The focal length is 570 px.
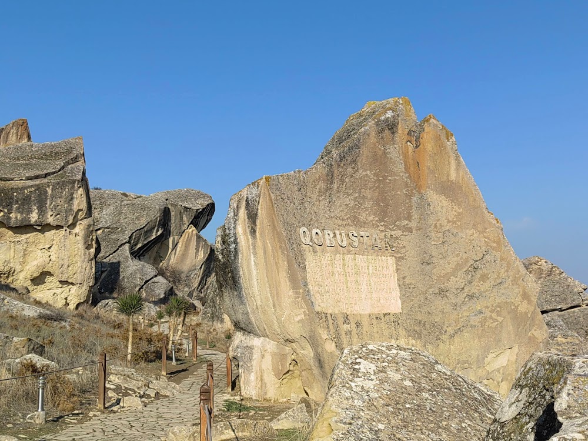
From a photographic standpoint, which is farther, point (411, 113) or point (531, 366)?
point (411, 113)

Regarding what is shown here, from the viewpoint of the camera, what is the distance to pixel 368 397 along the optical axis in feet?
10.6

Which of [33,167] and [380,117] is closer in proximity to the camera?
[380,117]

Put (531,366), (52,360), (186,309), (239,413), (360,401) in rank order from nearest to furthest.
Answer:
(531,366) < (360,401) < (239,413) < (52,360) < (186,309)

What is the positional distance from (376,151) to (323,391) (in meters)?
3.45

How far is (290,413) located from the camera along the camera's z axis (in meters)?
6.61

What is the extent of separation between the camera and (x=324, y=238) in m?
7.89

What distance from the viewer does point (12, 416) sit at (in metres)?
7.62

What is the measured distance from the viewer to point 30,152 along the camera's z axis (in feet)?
73.0

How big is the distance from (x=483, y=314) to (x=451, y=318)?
52 centimetres

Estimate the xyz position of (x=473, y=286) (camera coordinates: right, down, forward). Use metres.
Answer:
(2.60, 0.96, 8.30)

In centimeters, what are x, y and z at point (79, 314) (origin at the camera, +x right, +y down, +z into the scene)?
(-786, 345, 2102)

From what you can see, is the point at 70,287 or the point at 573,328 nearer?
the point at 573,328

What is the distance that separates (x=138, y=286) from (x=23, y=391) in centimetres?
2009

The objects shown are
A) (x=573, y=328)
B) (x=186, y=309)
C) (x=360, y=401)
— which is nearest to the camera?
(x=360, y=401)

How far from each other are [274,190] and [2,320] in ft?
33.1

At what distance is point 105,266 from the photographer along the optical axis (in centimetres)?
2872

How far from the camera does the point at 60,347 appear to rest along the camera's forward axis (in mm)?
12289

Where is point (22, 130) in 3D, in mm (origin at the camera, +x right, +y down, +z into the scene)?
(-12278, -4057, 25984)

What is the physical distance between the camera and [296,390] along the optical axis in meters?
8.34

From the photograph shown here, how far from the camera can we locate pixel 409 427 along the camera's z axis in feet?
10.0

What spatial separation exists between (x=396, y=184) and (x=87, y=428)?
5.35m

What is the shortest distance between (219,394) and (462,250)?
4.48 m
